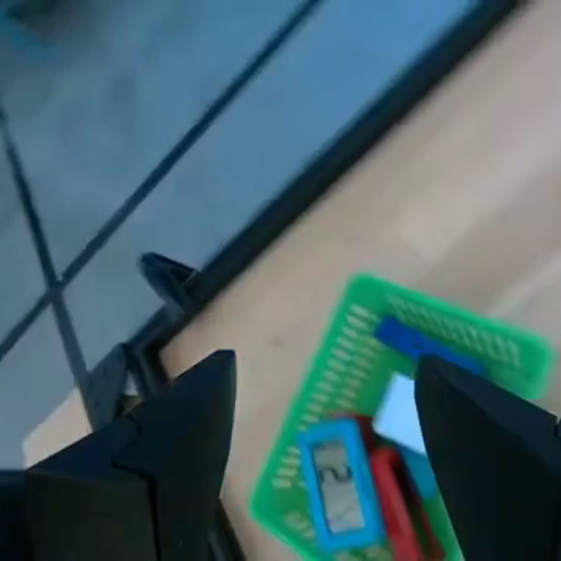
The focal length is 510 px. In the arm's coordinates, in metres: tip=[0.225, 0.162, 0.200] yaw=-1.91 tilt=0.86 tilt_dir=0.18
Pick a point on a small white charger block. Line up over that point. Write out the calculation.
Small white charger block: pixel (395, 419)
Spot straight below the gripper: (489, 438)
Offset right in the image ~ -0.043 m
Offset up in the image ~ 0.009 m
Image right, in the arm's axes = (cos(yaw), sin(yaw)) = (cos(-1.91), sin(-1.91)) = (-0.333, -0.943)
Image up, in the arm's axes = (-sin(yaw), cos(yaw)) = (0.943, -0.333)
Move = offset right * image right + offset up * image up = -0.043 * (-0.333, -0.943) + 0.009 * (0.943, -0.333) = (0.023, 0.038) m
Goal = tip + move = (0.225, 0.162) + (0.023, 0.038) = (0.248, 0.200) m
Distance to move = sqrt(0.023**2 + 0.038**2) = 0.044 m
Lined up to begin with (within 0.02 m)? 0.044 >= 0.02, so no
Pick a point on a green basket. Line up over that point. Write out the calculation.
Green basket: pixel (354, 366)
Spot straight below the gripper: (489, 438)
Offset right in the image ~ -0.068 m
Offset up in the image ~ 0.044 m
Image right, in the arm's axes = (cos(yaw), sin(yaw)) = (cos(-1.91), sin(-1.91)) = (-0.333, -0.943)
Image up, in the arm's axes = (-sin(yaw), cos(yaw)) = (0.943, -0.333)
Move = offset right * image right + offset up * image up = -0.068 * (-0.333, -0.943) + 0.044 * (0.943, -0.333) = (0.064, 0.049) m
Goal = tip + move = (0.225, 0.162) + (0.064, 0.049) = (0.289, 0.211) m
Distance to move = sqrt(0.064**2 + 0.049**2) = 0.081 m
Lined up to begin with (within 0.02 m)? 0.081 >= 0.02, so no
